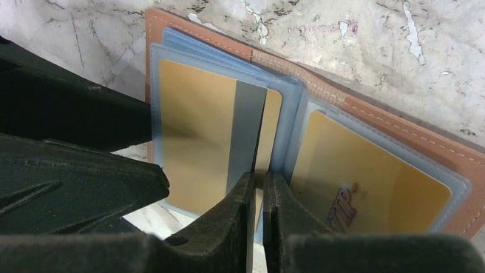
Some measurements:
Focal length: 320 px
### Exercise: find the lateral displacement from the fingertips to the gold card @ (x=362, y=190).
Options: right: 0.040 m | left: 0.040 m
right: 0.040 m

